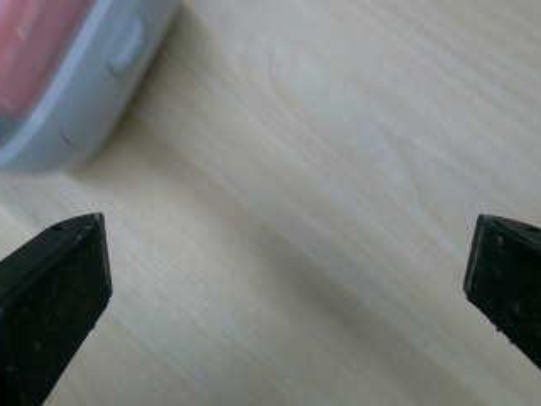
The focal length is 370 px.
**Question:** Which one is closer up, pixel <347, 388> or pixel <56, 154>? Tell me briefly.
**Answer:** Going with pixel <56, 154>.

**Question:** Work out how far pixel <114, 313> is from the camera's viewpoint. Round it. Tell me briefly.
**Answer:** Roughly 7 inches.

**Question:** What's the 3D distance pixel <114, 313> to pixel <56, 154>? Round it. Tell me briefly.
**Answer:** That's roughly 3 inches.

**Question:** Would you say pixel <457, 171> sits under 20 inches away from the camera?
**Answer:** Yes

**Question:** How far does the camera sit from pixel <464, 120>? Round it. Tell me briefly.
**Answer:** Its depth is about 7 inches.

